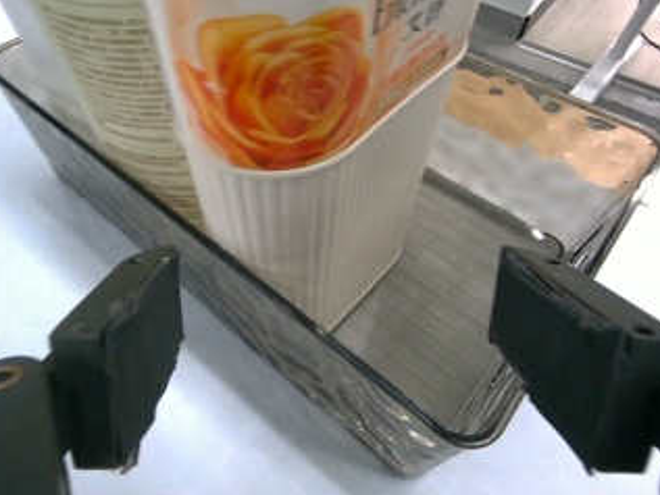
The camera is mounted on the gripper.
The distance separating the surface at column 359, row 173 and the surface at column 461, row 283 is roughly twelve centimetres.
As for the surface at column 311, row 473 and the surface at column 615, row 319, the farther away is the surface at column 311, row 473.
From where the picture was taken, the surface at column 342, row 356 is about thirteen centimetres away.
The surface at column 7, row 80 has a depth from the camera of twenty centimetres.
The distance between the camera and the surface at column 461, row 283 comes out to twenty-three centimetres.
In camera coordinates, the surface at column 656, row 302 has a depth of twenty-three centimetres.
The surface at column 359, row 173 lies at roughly thirteen centimetres from the camera.
